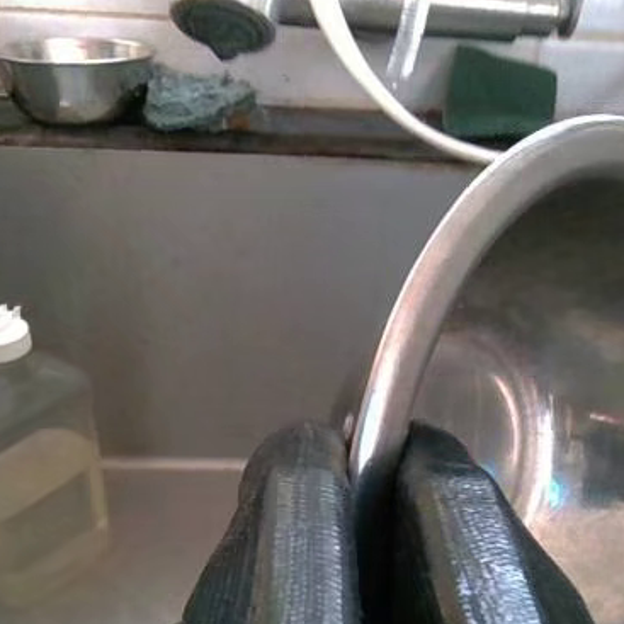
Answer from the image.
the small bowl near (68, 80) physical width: 3 inches
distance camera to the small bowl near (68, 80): 13 inches
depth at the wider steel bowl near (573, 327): 6 inches
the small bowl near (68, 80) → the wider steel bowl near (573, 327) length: 11 inches
